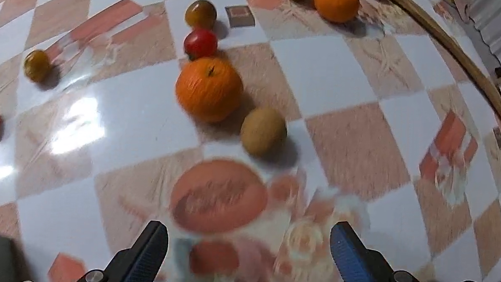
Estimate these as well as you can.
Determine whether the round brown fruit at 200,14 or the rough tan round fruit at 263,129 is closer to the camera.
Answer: It's the rough tan round fruit.
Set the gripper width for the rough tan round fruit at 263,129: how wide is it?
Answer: Looks like 2.4 cm.
